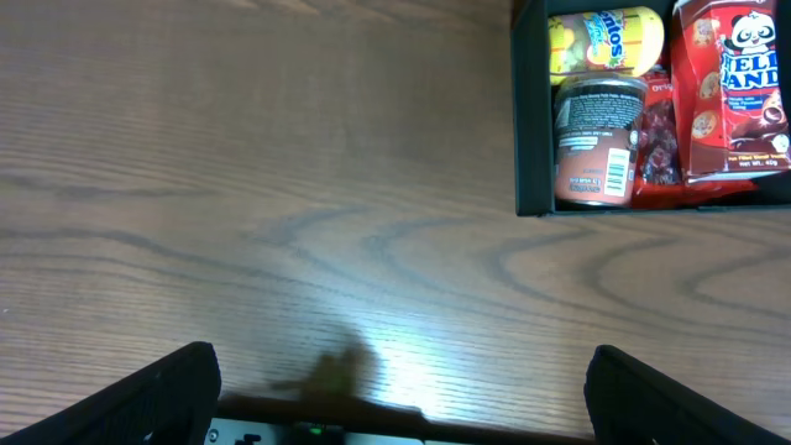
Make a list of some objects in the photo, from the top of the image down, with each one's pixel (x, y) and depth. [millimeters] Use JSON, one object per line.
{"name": "yellow Mentos bottle", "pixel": [629, 41], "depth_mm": 324}
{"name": "black storage bin", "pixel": [530, 52], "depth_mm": 339}
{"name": "brown can", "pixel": [597, 122], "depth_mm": 315}
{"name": "red snack bag", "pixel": [733, 124], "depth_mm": 301}
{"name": "red snack bag", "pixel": [659, 183], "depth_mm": 341}

